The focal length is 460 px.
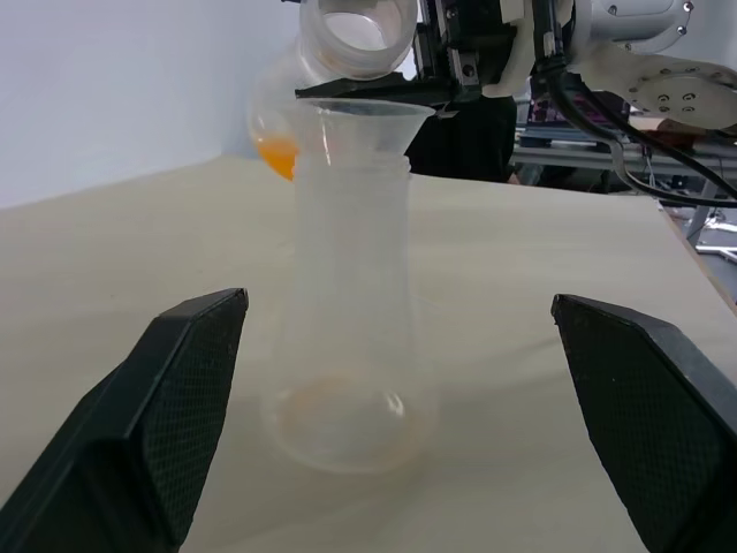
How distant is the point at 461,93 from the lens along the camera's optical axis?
0.718 feet

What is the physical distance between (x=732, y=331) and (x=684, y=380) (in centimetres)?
37.2

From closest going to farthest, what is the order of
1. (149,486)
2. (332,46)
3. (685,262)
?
(149,486) → (332,46) → (685,262)

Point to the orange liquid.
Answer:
(276, 151)

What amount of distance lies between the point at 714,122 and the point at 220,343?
11.62 inches

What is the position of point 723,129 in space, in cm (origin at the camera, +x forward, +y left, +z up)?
(25.4, -20.3, 8.5)

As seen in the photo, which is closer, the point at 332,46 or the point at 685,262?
the point at 332,46

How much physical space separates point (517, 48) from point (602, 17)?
0.04 m

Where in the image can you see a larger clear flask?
(358, 28)

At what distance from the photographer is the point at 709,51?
8.90 inches

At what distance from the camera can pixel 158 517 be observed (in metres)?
0.06

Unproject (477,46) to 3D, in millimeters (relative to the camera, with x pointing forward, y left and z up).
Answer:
(216, -52, 112)

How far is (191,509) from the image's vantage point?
72 millimetres

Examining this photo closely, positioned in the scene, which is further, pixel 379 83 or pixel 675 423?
pixel 379 83

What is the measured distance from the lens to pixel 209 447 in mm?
76

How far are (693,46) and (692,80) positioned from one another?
0.02m

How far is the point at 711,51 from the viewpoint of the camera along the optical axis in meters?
0.23

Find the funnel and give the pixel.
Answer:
[363,122]

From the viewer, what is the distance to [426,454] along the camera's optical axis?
21.4 cm

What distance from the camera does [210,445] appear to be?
0.251 feet
